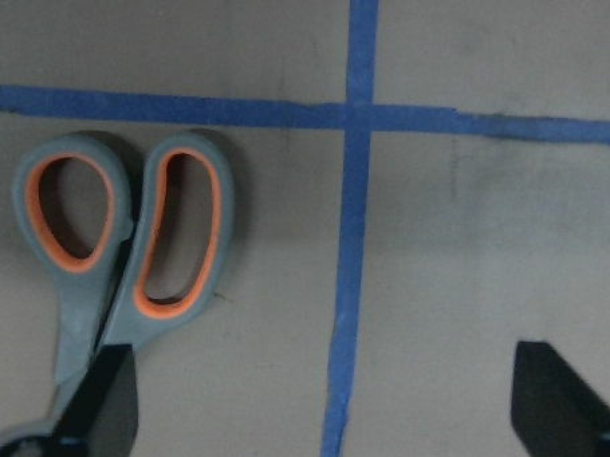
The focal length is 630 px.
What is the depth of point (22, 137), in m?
0.222
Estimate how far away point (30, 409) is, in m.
0.240
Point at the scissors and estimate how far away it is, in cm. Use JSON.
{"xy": [109, 307], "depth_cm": 22.9}
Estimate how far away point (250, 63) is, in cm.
22.6
